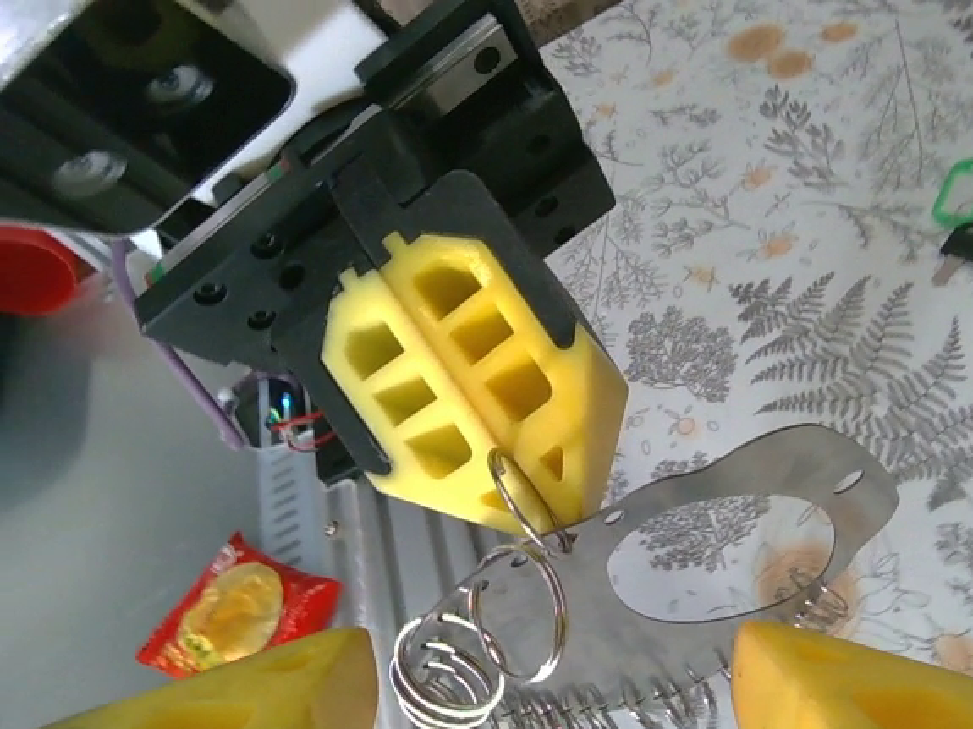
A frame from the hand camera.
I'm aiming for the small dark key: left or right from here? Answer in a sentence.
The lateral correction needed for the small dark key is to the right.
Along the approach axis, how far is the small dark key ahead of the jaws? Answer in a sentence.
The fingertips would draw even with the small dark key after a forward move of 10.0 in.
